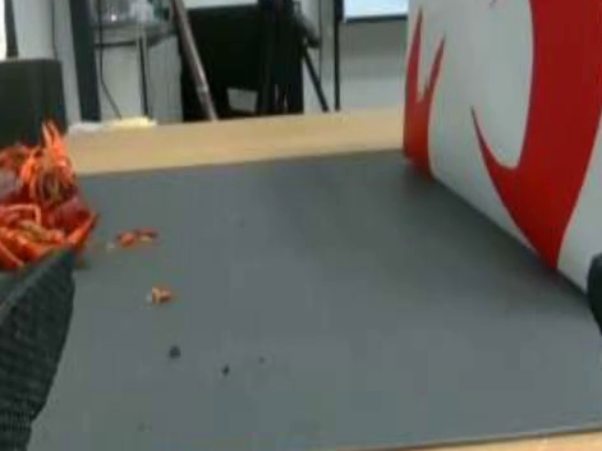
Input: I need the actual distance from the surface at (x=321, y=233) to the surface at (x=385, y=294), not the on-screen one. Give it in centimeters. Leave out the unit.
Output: 9.4
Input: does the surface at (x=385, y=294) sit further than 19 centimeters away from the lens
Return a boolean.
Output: true
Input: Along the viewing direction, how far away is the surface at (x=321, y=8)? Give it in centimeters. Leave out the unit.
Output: 264.3
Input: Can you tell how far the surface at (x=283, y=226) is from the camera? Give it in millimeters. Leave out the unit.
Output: 411
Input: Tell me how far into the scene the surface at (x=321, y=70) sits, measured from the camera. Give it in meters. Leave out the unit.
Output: 2.758
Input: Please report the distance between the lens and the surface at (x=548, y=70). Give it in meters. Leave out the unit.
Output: 0.310
